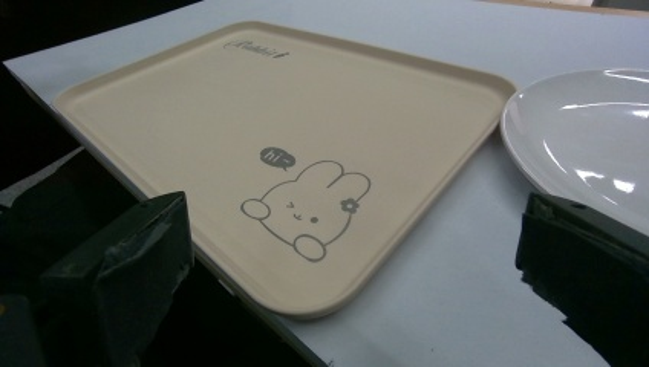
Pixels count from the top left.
1. What's the camera depth reading for the surface at (x=515, y=68)? Round it.
The surface at (x=515, y=68) has a depth from the camera of 33 centimetres.
2. Tell me how far into the scene the surface at (x=585, y=40) sits, measured from the camera. Round it.
The photo places the surface at (x=585, y=40) at a depth of 36 centimetres.
3. I want to know how far the surface at (x=110, y=187) is from the surface at (x=103, y=149). Round it.
As the crow flies, the surface at (x=110, y=187) to the surface at (x=103, y=149) is 6 centimetres.
4. Compute the depth of the surface at (x=534, y=233) in camera coordinates. Round it.
The distance from the camera to the surface at (x=534, y=233) is 8 centimetres.
5. For this image, determine the depth of the surface at (x=528, y=344). Round it.
The range from the camera to the surface at (x=528, y=344) is 14 centimetres.
